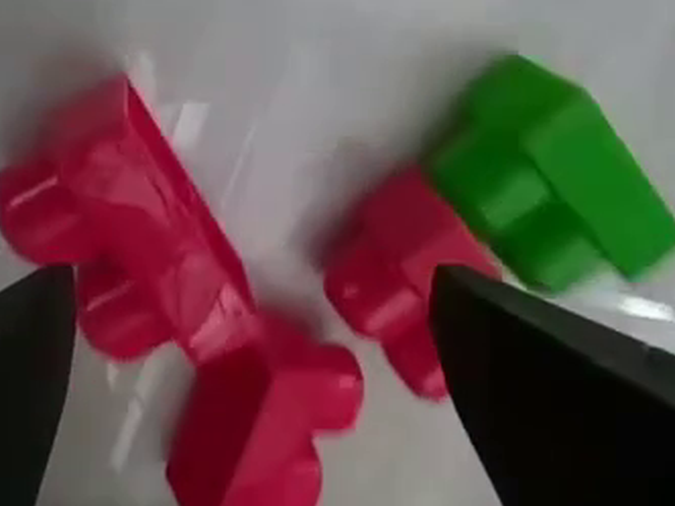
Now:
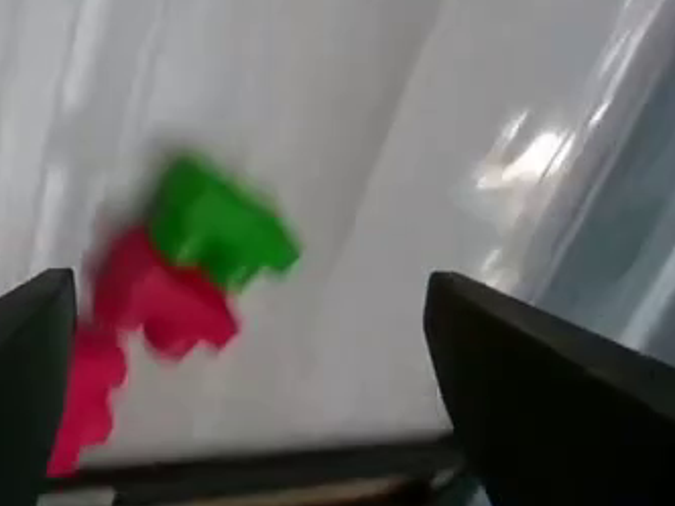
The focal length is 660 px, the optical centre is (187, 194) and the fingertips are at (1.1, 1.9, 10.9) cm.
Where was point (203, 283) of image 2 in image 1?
[509, 270]
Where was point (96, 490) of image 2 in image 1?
out of view
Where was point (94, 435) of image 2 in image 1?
out of view
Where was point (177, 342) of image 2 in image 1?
[435, 371]
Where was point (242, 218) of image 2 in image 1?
[600, 169]
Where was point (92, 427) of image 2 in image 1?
[292, 492]
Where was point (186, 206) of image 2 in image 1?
[527, 128]
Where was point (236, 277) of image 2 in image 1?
[565, 268]
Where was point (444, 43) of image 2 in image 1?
out of view
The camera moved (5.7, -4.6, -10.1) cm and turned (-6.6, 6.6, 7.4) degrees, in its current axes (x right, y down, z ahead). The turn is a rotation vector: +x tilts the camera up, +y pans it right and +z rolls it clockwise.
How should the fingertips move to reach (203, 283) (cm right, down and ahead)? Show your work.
Same point in image 1: (509, 270)
Lens distortion: small
Corrected for the turn = (509, 270) rotated by (6.6, -6.6, -7.4) degrees = (421, 157)
Parallax in x = 421 − 203 = 218 px
Pixels from centre = 421 − 187 = 234 px
Depth = (focal length × move right − pixels from centre × move ahead) / parallax = (660 × 5.7 − 234 × (-10.1)) / 218 = (3762 − (-2363.4)) / 218 = 6125.4 / 218 = 28.1 cm
Right of the camera = (x − centre x) × depth / focal length = (203 − 187) × 28.1 / 660 = 0.7 cm
Down from the camera = (y − centre y) × depth / focal length = (283 − 194) × 28.1 / 660 = 3.8 cm
Offset = (right, down, depth) − fingertips = (0.7, 3.8, 28.1) − (1.1, 1.9, 10.9) = (-0.4, 1.9, 17.2) cm
Is that point where the fingertips would close? no
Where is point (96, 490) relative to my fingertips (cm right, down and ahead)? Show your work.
Same point in image 1: out of view, so can't triangulate
Estimated depth ≈ 32.7 cm
Right of the camera ≈ -4.6 cm
Down from the camera ≈ 14.8 cm
Offset = (right, down, depth) − fingertips = (-4.6, 14.8, 32.7) − (1.1, 1.9, 10.9) = (-5.7, 12.9, 21.8) cm
Is that point where the fingertips would close? no
